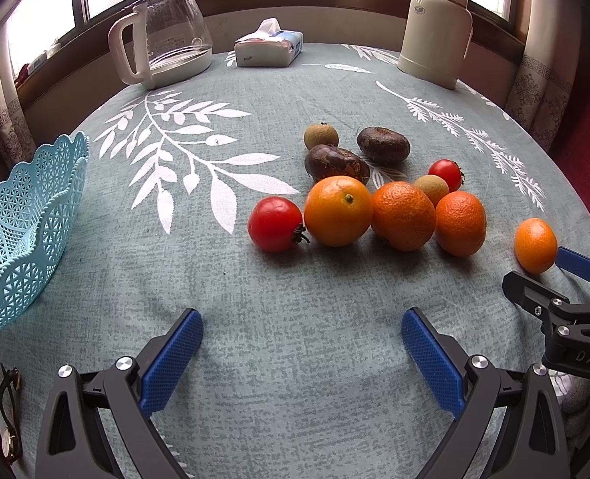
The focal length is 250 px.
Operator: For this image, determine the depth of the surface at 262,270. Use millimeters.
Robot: 127 mm.
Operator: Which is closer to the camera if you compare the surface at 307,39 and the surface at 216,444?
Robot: The surface at 216,444 sits closer.
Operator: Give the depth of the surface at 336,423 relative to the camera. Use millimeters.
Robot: 85 mm or so.
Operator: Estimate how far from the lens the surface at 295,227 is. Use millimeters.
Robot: I'd estimate 123 mm.
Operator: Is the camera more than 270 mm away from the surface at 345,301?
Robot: no
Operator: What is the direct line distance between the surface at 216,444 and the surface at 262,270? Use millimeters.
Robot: Close to 92 mm.
